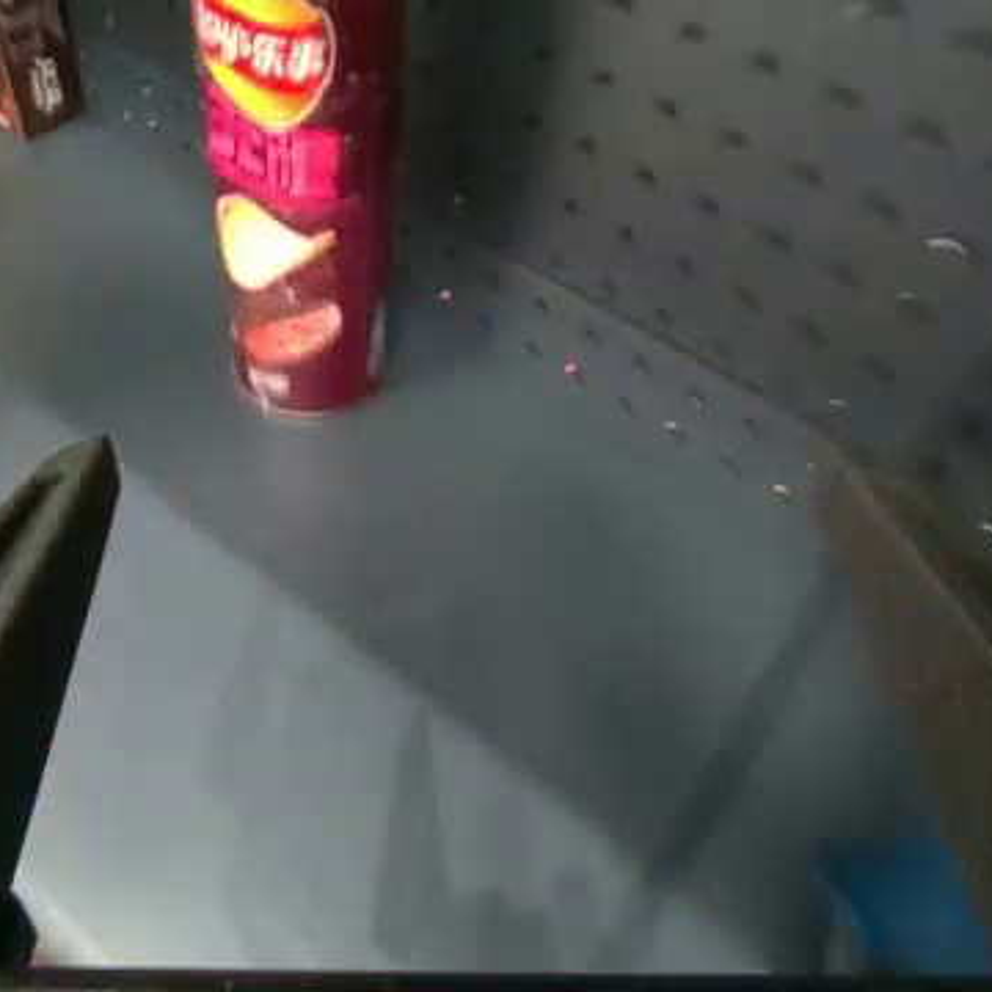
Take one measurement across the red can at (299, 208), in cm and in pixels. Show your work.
Physical size ~ 6.5 cm
Endpoints: (213, 208), (392, 208)
Apparent size = 392 - 213 = 179 px
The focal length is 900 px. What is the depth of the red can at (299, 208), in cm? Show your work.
Distance = focal length * physical size / apparent size = 900 * 6.5 / 179 = 32.7 cm
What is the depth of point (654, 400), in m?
0.405
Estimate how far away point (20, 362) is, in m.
0.401
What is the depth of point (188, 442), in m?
0.392
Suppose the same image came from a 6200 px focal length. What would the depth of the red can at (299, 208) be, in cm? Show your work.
Distance = focal length * physical size / apparent size = 6200 * 6.5 / 179 = 225.1 cm
